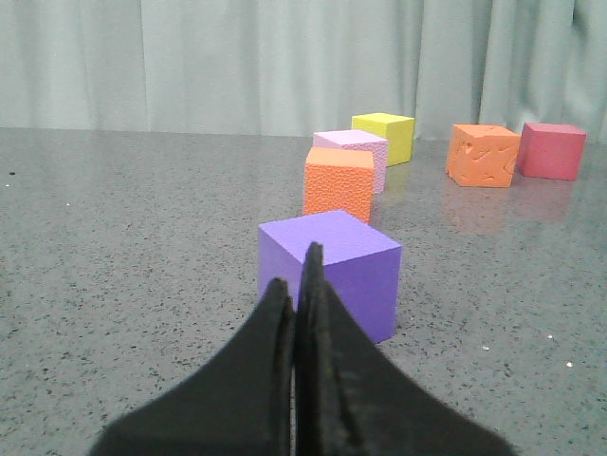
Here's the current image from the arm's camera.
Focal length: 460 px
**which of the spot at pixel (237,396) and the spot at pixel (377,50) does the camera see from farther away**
the spot at pixel (377,50)

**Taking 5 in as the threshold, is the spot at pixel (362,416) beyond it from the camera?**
no

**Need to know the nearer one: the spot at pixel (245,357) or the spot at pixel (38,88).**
the spot at pixel (245,357)

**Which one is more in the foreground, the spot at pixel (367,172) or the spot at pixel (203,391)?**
the spot at pixel (203,391)

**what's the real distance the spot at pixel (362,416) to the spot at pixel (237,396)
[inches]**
about 0.7 in

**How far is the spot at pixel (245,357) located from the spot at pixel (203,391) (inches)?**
about 0.5 in

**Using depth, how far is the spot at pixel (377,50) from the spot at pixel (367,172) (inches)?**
about 16.0 in

